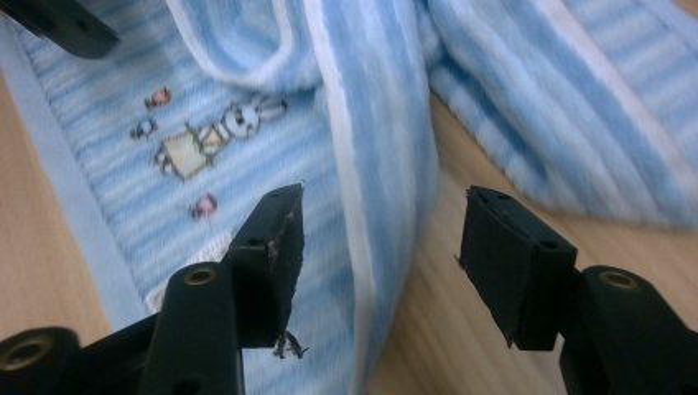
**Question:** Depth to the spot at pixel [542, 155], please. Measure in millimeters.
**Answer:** About 144 mm from the camera.

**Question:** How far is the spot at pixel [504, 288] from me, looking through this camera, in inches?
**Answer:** About 3.2 in.

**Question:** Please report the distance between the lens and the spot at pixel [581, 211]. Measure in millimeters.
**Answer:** 141 mm.

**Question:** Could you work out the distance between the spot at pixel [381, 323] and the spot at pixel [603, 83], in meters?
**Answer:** Around 0.127 m, point to point.

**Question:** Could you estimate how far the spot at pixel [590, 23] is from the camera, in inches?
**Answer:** Close to 6.9 in.

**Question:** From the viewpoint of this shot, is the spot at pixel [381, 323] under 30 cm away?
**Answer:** yes

